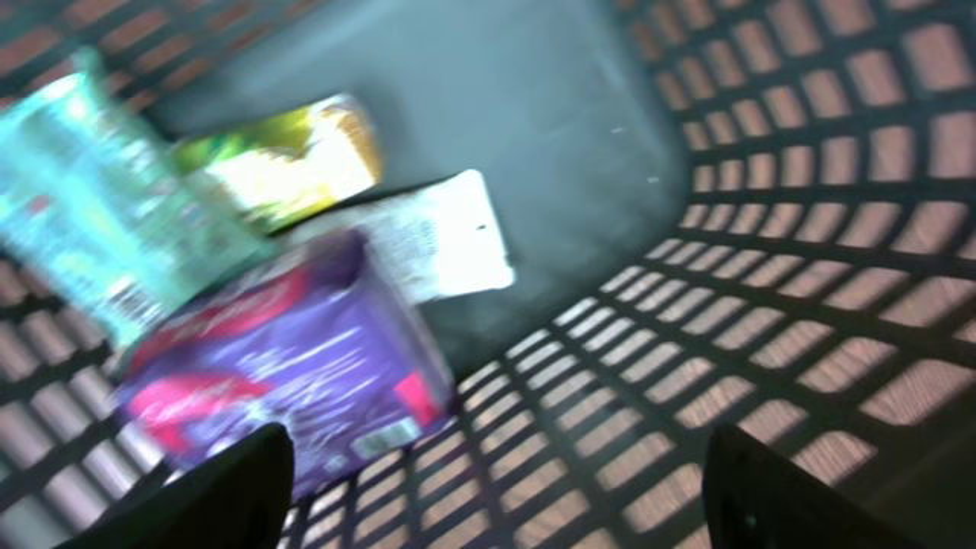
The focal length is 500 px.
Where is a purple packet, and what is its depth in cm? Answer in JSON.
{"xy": [299, 349], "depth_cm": 21.4}
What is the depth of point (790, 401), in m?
0.165
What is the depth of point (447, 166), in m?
0.313
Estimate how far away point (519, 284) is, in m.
0.326
